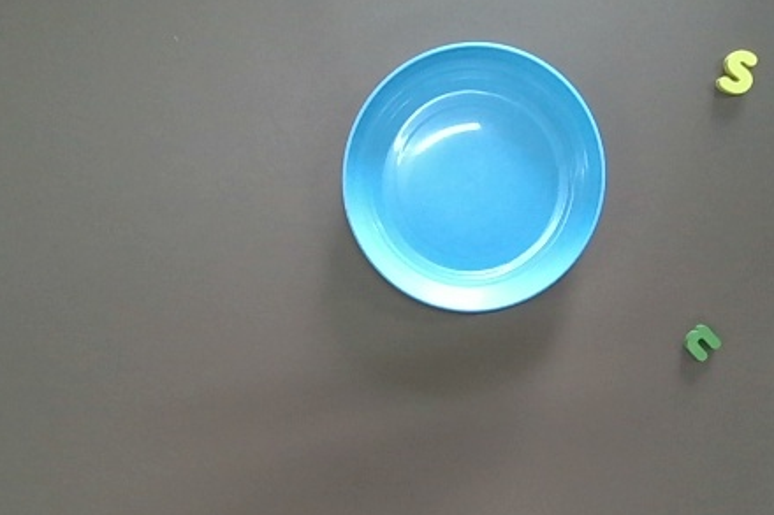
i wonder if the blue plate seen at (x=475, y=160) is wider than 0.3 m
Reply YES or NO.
NO
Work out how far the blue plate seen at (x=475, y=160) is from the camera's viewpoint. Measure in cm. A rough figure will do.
52 cm
